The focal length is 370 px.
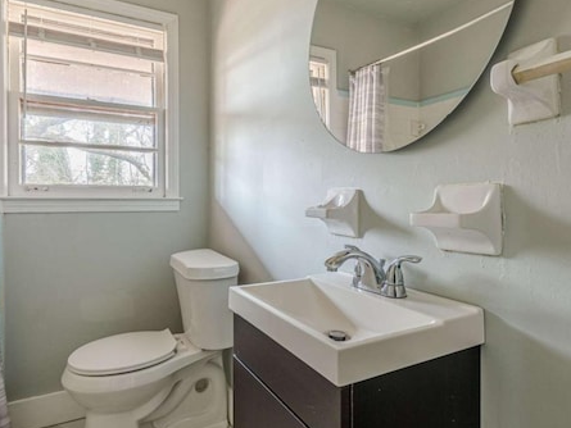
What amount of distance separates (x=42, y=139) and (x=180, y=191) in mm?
732

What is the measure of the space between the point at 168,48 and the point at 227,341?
165 centimetres

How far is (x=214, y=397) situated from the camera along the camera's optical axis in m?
1.82

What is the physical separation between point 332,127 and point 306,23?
0.43 m

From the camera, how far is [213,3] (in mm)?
2093

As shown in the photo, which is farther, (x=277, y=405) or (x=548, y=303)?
(x=277, y=405)

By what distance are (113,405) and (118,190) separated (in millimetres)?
1069

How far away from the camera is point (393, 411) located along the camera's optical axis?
686mm

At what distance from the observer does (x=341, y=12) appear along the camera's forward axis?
112 cm

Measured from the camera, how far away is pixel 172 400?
172 centimetres

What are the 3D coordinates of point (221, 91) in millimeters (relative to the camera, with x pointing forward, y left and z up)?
(2026, 361, 690)

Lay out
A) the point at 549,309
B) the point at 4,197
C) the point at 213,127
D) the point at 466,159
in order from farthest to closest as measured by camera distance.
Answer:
the point at 213,127, the point at 4,197, the point at 466,159, the point at 549,309

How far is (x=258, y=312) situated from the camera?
0.87 m

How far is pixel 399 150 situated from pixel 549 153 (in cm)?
35

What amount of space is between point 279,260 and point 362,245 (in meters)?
0.51

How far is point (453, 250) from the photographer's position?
0.82m

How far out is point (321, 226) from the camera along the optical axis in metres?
1.25

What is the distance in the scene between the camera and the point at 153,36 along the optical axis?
82.2 inches

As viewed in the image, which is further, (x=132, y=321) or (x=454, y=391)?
(x=132, y=321)

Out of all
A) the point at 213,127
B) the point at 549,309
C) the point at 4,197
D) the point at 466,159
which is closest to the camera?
the point at 549,309

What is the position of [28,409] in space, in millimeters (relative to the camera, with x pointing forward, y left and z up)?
(1822, 1266, -962)

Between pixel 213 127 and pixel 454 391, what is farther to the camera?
pixel 213 127

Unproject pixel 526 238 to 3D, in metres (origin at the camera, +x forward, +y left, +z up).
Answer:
(0.70, -0.46, -0.05)
